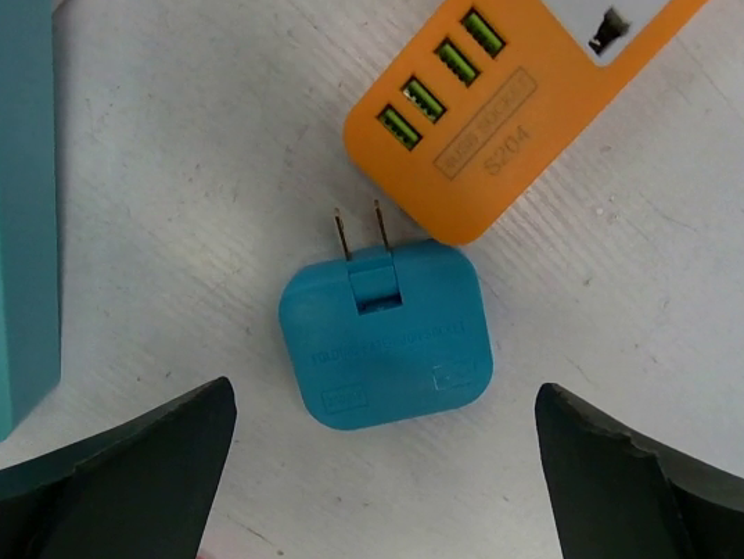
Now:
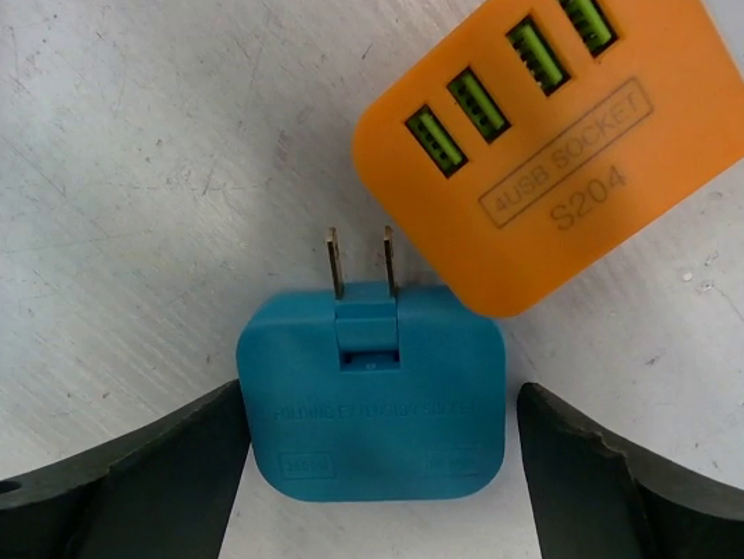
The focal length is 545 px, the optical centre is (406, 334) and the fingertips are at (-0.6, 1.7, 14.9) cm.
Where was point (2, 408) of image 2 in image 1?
[85, 399]
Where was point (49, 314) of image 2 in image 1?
[120, 312]
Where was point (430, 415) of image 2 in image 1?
[431, 339]
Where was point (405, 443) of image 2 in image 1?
[415, 365]
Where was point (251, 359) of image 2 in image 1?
[290, 320]
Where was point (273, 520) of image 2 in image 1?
[311, 464]
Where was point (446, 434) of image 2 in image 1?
[445, 352]
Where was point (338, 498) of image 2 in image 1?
[371, 423]
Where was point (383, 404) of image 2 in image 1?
[394, 336]
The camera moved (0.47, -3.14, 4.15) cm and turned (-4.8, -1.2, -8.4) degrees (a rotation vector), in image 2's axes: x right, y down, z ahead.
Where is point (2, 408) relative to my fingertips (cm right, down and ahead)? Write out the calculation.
In image 1: (85, 399)
Lens distortion: small
With the camera's turn undone = (85, 399) rotated by (4.8, 1.2, 8.4) degrees = (98, 307)
Parallax in y = 307 - 408 = -101 px
Pixels from centre = 307 - 334 = -27 px
Depth = (focal length * move down - pixels from centre * move ahead) / parallax = (545 * (-3.14) - (-27) * 4.15) / (-101) = (-1711.3 - (-112.05)) / (-101) = -1599.25 / (-101) = 15.8 cm
Right of the camera ~ -11.9 cm
Down from the camera ~ 2.2 cm
From the fingertips = (right, down, depth) - fingertips = (-11.9, 2.2, 15.8) - (-0.6, 1.7, 14.9) = (-11.3, 0.5, 0.9) cm
Would the fingertips close on that exact spot? no
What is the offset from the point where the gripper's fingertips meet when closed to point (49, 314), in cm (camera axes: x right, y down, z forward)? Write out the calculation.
In image 1: (120, 312)
Lens distortion: small
With the camera's turn undone = (120, 312) rotated by (4.8, 1.2, 8.4) degrees = (141, 226)
Parallax in x = 141 - 49 = 92 px
Pixels from centre = 141 - 406 = -265 px
Depth = (focal length * move right - pixels from centre * move ahead) / parallax = (545 * 0.47 - (-265) * 4.15) / 92 = (256.15 - (-1099.75)) / 92 = 1355.9 / 92 = 14.7 cm
Right of the camera = (x - centre x) * depth / focal length = (49 - 406) * 14.7 / 545 = -9.6 cm
Down from the camera = (y - centre y) * depth / focal length = (314 - 334) * 14.7 / 545 = -0.5 cm
From the fingertips = (right, down, depth) - fingertips = (-9.6, -0.5, 14.7) - (-0.6, 1.7, 14.9) = (-9.0, -2.2, -0.2) cm
Would the fingertips close on that exact spot? no
